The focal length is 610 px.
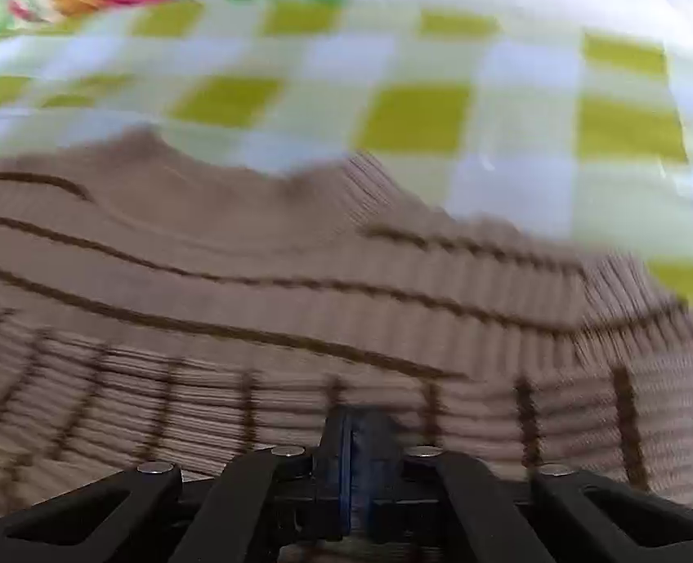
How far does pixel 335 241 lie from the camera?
233mm

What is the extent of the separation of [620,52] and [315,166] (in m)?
0.212

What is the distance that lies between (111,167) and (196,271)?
0.298 ft

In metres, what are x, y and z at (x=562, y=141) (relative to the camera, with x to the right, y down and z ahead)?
(0.101, -0.065, 0.268)

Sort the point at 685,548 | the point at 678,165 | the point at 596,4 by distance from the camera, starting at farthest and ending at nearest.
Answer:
the point at 596,4 → the point at 678,165 → the point at 685,548

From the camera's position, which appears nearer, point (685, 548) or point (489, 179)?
point (685, 548)

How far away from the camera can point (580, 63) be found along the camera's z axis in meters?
0.321

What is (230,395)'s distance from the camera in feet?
0.553

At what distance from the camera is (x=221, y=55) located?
381 mm

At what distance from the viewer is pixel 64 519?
7.3 centimetres

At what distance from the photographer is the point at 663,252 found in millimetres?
211

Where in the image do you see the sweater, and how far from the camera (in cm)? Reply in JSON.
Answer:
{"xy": [243, 301], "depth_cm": 21.7}

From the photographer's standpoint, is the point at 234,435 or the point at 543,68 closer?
the point at 234,435

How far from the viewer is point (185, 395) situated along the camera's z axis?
176mm

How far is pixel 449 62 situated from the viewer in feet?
1.099

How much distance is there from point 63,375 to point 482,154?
201 mm

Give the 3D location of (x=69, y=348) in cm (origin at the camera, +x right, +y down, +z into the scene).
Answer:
(-9.9, 2.4, 20.2)

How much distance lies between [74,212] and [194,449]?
0.508 ft
